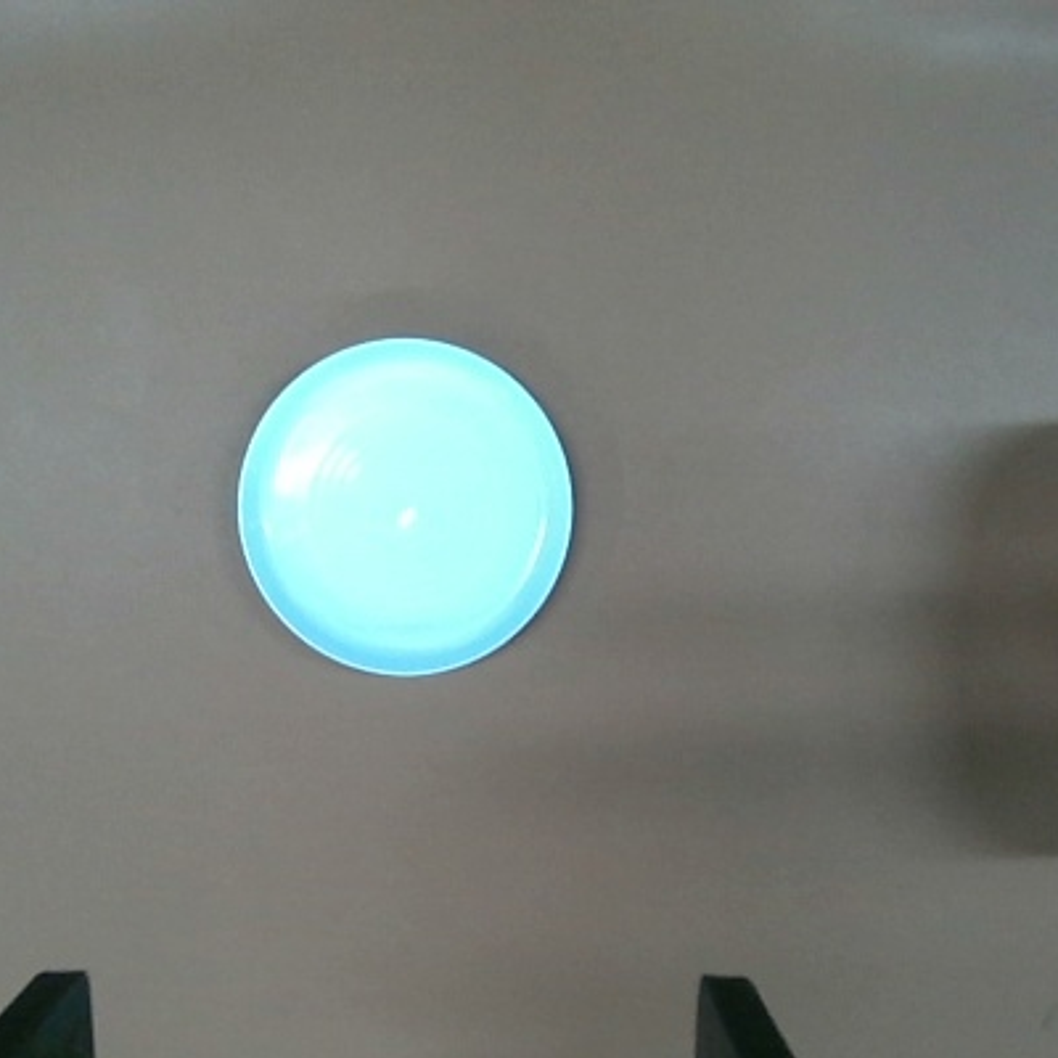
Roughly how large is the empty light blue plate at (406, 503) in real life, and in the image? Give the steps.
Physical span ≈ 18.6 cm
Edges: (406, 339), (406, 675)
Span in the image = 675 − 339 = 336 px
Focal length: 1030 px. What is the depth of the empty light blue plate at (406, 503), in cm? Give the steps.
Depth = focal length × physical span ÷ span in the image = 1030 × 18.6 ÷ 336 = 57.0 cm
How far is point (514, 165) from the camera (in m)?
0.565
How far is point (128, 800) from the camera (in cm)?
60.7
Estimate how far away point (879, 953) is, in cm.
62.2
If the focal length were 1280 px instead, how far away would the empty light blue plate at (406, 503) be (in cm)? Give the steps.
Depth = focal length × physical span ÷ span in the image = 1280 × 18.6 ÷ 336 = 70.9 cm
